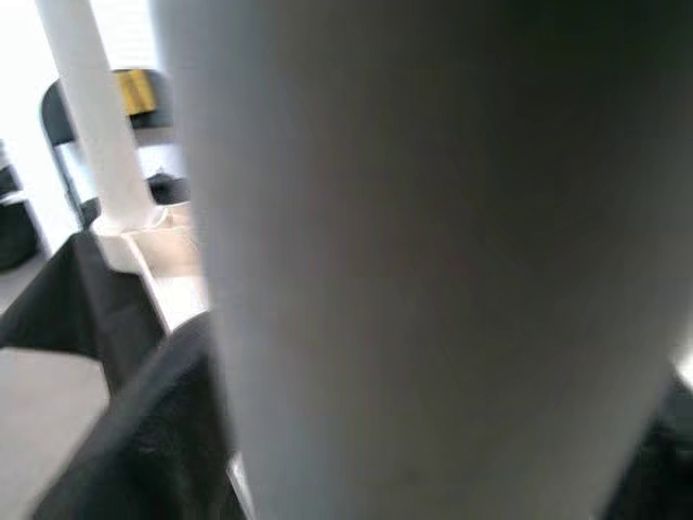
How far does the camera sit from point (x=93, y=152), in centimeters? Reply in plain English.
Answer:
It's roughly 33.1 cm from the lens.
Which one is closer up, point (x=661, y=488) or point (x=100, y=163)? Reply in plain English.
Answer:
Pretty sure it's point (x=661, y=488).
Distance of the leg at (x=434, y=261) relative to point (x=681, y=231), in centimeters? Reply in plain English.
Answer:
Straight line: 2.9 cm.
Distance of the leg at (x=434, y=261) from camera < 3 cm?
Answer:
Nope
